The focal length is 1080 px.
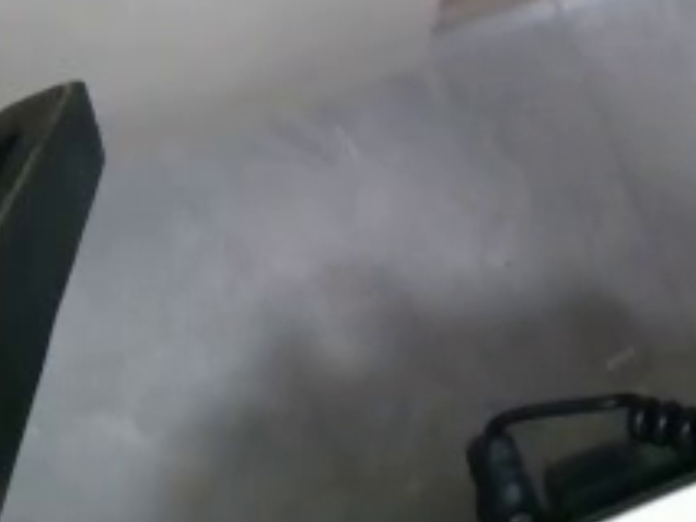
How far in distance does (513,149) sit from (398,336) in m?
0.151

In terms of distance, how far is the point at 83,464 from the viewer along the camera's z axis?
27.59 inches

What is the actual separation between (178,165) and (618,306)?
31.2 cm

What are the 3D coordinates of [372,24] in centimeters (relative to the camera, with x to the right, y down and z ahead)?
(1.3, -12.3, 54.7)

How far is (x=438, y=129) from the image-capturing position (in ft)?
2.400

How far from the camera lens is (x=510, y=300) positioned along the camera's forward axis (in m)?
0.718

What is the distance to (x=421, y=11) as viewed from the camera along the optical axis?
55.2 cm

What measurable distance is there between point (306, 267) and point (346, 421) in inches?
4.09

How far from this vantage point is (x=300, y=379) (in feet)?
2.328

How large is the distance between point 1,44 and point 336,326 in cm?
35.3

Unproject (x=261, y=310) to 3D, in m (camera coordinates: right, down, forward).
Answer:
(-0.056, 0.031, 0.715)

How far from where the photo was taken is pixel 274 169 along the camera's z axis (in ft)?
2.383

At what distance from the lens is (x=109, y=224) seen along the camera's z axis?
723 millimetres

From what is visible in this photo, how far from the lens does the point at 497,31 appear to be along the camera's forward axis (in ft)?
2.436

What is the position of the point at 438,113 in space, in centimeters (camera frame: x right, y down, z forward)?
(6.3, -10.3, 73.3)

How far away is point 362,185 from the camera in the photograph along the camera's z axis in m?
0.726
